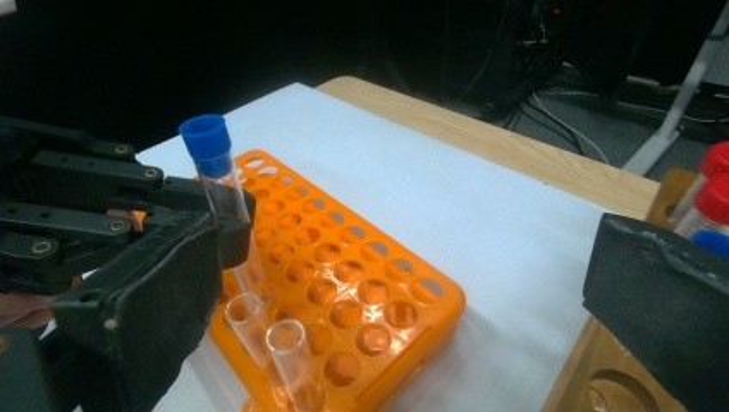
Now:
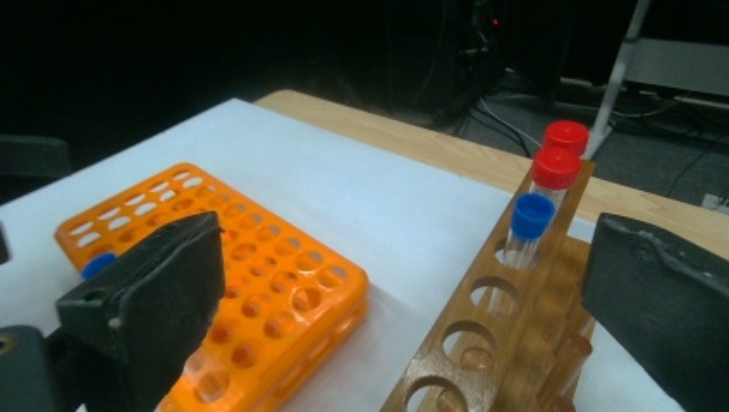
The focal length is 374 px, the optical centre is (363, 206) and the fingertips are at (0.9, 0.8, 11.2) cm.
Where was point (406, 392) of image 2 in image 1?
out of view
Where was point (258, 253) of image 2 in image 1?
[343, 255]
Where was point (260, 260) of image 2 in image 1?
[345, 263]
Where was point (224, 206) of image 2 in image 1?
[302, 201]
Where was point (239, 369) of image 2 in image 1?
[335, 387]
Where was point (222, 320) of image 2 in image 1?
[311, 327]
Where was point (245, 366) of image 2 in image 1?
[340, 384]
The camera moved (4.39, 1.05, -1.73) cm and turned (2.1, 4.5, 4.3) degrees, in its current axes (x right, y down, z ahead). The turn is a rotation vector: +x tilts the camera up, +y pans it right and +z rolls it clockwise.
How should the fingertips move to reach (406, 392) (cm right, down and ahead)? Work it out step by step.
In image 1: out of view, so can't triangulate
Estimated depth ≈ 14.4 cm
Right of the camera = (x - centre x) × depth / focal length = (406 - 363) × 14.4 / 374 = 1.7 cm
Down from the camera = (y - centre y) × depth / focal length = (392 - 206) × 14.4 / 374 = 7.2 cm
From the fingertips = (right, down, depth) - fingertips = (1.7, 7.2, 14.4) - (0.9, 0.8, 11.2) = (0.8, 6.4, 3.2) cm
Is that point where the fingertips would close? no
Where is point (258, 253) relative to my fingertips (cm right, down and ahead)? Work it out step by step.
In image 1: (343, 255)
Lens distortion: small
Corrected for the turn = (343, 255) rotated by (-2.1, -4.5, -4.3) degrees = (317, 272)
Shift in x = 317 - 258 = 59 px
Pixels from centre = 317 - 363 = -46 px
Depth = (focal length × move right - pixels from centre × move ahead) / shift = (374 × 4.39 - (-46) × (-1.73)) / 59 = (1641.86 - 79.58) / 59 = 1562.28 / 59 = 26.5 cm
Right of the camera = (x - centre x) × depth / focal length = (258 - 363) × 26.5 / 374 = -7.4 cm
Down from the camera = (y - centre y) × depth / focal length = (253 - 206) × 26.5 / 374 = 3.3 cm
From the fingertips = (right, down, depth) - fingertips = (-7.4, 3.3, 26.5) - (0.9, 0.8, 11.2) = (-8.3, 2.5, 15.3) cm
Is that point where the fingertips would close? no
